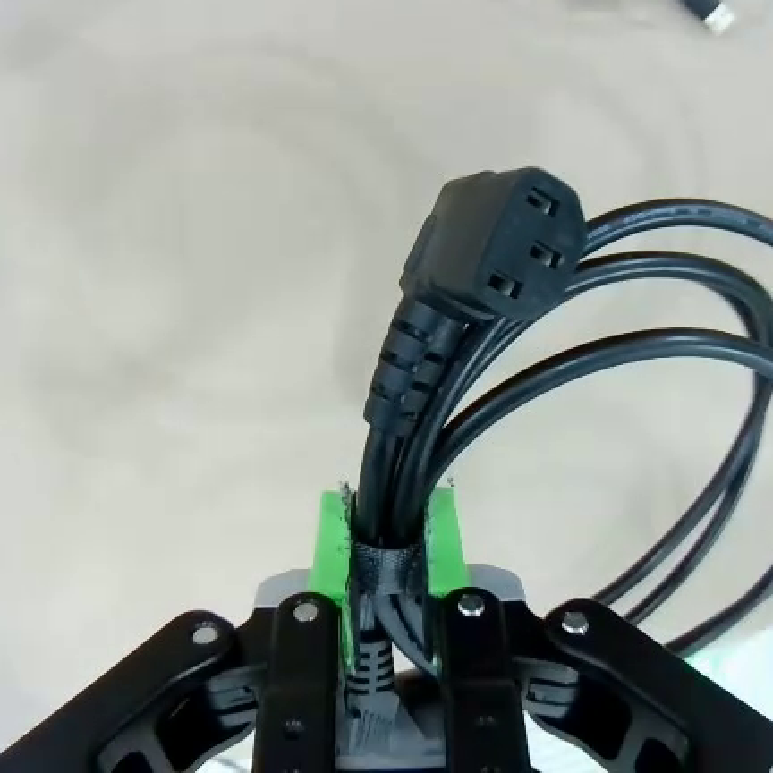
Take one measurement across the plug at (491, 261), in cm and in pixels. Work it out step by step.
Real span ≈ 3.0 cm
Edges: (466, 321), (532, 169)
Span in the image = √((532 − 466)² + (321 − 169)²) = 166 px
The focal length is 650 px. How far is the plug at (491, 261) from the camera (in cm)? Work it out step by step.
Depth = focal length × real span ÷ span in the image = 650 × 3.0 ÷ 166 = 11.7 cm
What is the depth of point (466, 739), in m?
0.072
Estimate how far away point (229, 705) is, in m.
0.093
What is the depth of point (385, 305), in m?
0.272
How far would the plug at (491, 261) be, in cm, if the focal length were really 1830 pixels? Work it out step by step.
Depth = focal length × real span ÷ span in the image = 1830 × 3.0 ÷ 166 = 33.1 cm
